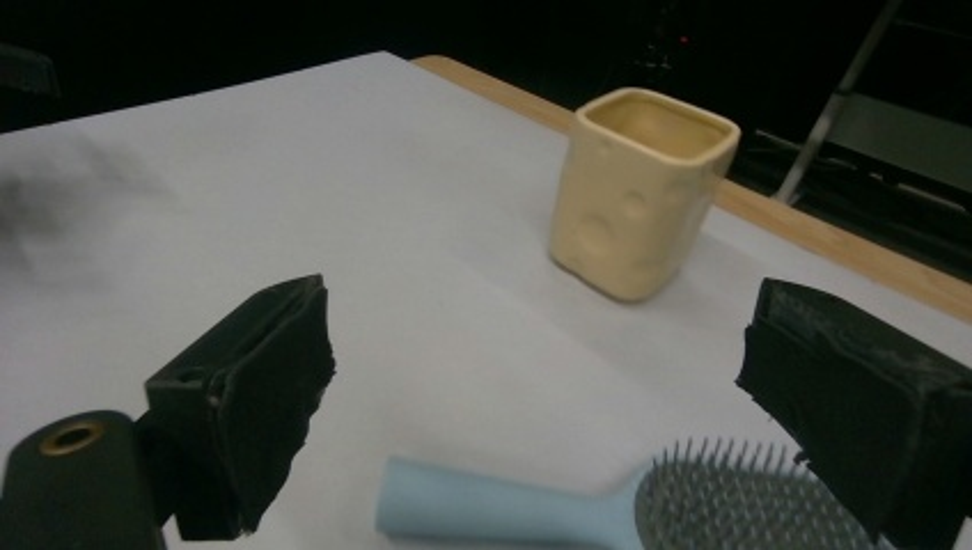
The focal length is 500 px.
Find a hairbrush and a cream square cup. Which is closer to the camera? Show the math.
Hairbrush: at (594, 509), depth: about 21.5 cm
Cream square cup: at (636, 191), depth: about 28.0 cm
Comparison: 21.5 < 28.0
Closer to the camera: hairbrush
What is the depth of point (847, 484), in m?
0.07
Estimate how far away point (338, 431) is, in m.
0.25
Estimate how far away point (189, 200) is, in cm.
38.0
